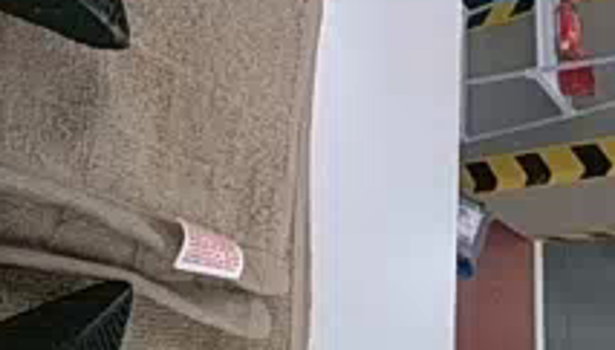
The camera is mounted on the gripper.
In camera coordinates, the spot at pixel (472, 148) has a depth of 2148 mm.
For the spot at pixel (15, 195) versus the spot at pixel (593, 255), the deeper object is the spot at pixel (593, 255).
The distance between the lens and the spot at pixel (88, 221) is 186 mm.
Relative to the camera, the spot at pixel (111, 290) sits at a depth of 185 mm.
